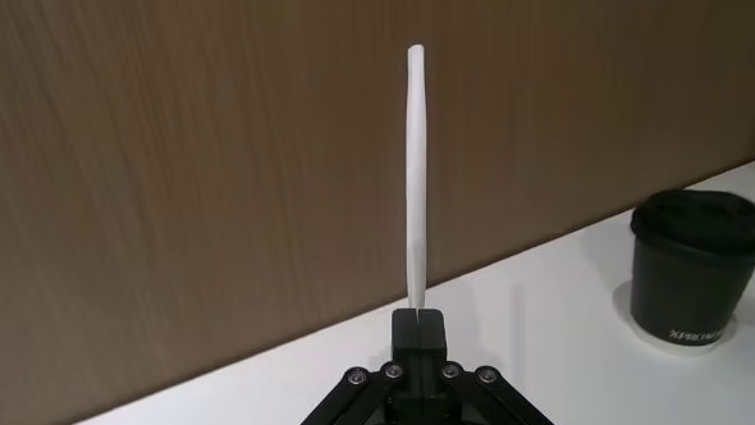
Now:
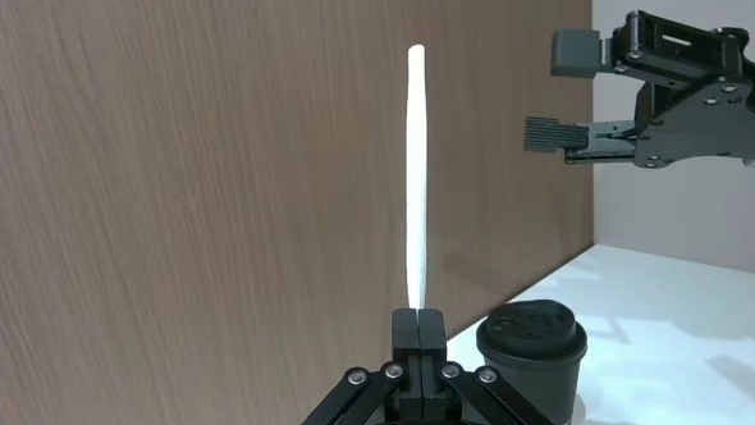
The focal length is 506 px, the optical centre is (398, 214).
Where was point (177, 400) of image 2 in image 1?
[305, 229]
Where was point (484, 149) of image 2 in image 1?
[664, 16]
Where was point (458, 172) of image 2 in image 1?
[629, 39]
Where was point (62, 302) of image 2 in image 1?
[208, 104]
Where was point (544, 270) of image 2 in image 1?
[694, 177]
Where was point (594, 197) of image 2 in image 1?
out of view
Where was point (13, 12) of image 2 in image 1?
out of view
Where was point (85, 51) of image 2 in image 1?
out of view
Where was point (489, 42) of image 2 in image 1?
out of view
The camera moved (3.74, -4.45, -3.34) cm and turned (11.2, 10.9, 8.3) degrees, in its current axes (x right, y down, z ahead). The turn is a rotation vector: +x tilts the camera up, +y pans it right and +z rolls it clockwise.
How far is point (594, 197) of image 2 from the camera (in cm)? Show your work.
Match in image 1: out of view, so can't triangulate
Estimated depth: about 82.0 cm
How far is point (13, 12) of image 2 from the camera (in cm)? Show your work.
Match in image 1: out of view, so can't triangulate
Estimated depth: about 28.6 cm
